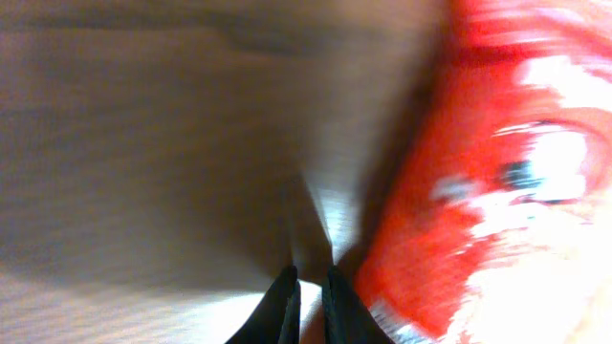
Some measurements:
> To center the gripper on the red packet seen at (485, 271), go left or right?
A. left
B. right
B
